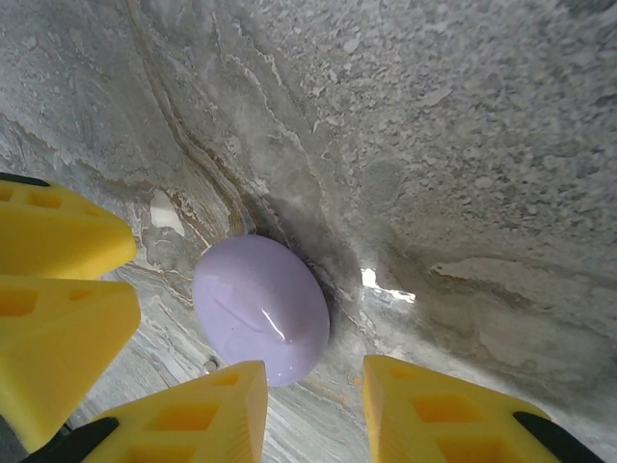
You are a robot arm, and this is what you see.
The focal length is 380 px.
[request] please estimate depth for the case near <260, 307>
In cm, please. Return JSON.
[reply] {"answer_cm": 10.4}
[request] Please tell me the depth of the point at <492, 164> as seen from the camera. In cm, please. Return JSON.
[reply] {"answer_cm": 7.6}
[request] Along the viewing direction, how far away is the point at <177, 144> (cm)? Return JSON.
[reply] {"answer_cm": 13.3}
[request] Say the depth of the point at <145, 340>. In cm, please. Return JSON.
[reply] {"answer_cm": 20.7}
